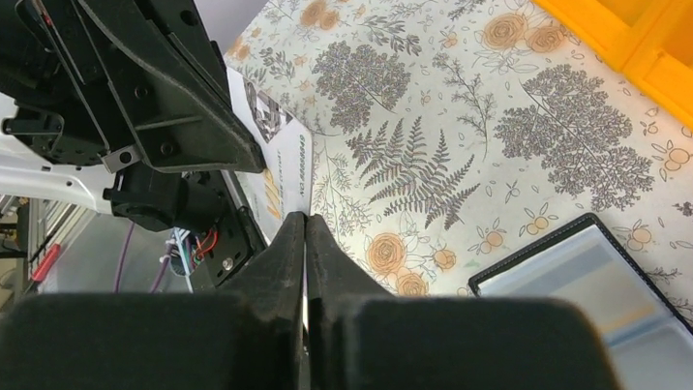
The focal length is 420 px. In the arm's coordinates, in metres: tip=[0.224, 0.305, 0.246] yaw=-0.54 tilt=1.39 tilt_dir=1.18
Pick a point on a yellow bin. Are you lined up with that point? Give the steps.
Yellow bin: at (662, 36)
Where the gripper would land, going straight down: (505, 304)
Offset right in the picture ≈ 0.142 m
Offset up in the picture ≈ 0.143 m
Picture right, in the arm's axes = (cos(yaw), sin(yaw)) = (cos(-0.54), sin(-0.54)) = (0.858, -0.514)
Picture up, in the arm's axes = (-sin(yaw), cos(yaw)) = (0.514, 0.858)
Move = offset right × picture right + offset up × picture up = 0.142 × (0.858, -0.514) + 0.143 × (0.514, 0.858) = (0.195, 0.050) m
New position = tip + move = (0.224, 0.305) + (0.195, 0.050) = (0.419, 0.355) m
Distance to move = √(0.195² + 0.050²) = 0.201 m
Lined up (within 0.02 m)? 0.201 ≥ 0.02, so no
